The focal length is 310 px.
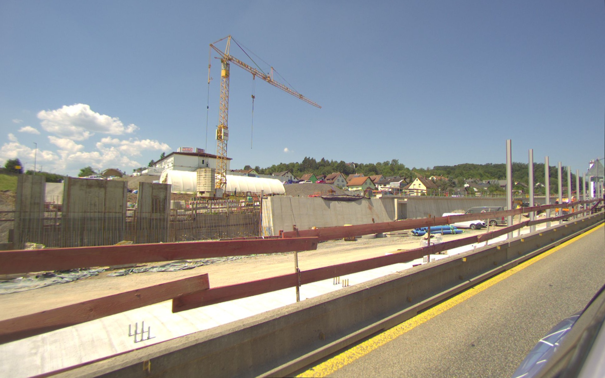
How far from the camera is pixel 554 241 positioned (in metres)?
8.32

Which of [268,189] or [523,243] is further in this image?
[268,189]

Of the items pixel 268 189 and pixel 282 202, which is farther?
pixel 268 189

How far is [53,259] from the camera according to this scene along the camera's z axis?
64.5 feet

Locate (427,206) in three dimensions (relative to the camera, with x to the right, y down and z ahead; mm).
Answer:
(22779, 3594, 55128)

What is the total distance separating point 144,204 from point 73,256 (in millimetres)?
7066

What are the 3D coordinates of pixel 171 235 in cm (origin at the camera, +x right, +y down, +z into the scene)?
(-1090, 416, 2688)

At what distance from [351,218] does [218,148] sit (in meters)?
22.0

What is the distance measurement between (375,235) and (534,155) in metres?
12.8

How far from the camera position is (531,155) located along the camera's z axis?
2176 cm

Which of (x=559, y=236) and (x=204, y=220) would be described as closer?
(x=559, y=236)

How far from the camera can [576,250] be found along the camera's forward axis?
7702 mm

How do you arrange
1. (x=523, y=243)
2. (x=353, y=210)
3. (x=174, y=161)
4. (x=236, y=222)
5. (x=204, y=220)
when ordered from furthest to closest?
(x=174, y=161) > (x=353, y=210) > (x=236, y=222) > (x=204, y=220) > (x=523, y=243)

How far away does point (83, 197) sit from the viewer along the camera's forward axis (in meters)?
23.8

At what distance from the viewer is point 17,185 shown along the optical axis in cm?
2141

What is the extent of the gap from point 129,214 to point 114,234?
692cm

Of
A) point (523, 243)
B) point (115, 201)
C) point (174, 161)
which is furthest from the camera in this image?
point (174, 161)

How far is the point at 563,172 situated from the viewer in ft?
92.9

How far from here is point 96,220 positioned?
24281 mm

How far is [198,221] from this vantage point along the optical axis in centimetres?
3116

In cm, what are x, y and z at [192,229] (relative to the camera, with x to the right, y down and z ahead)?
(-1047, 421, 3075)

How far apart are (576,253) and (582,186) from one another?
122 feet

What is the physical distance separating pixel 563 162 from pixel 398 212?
22127 mm
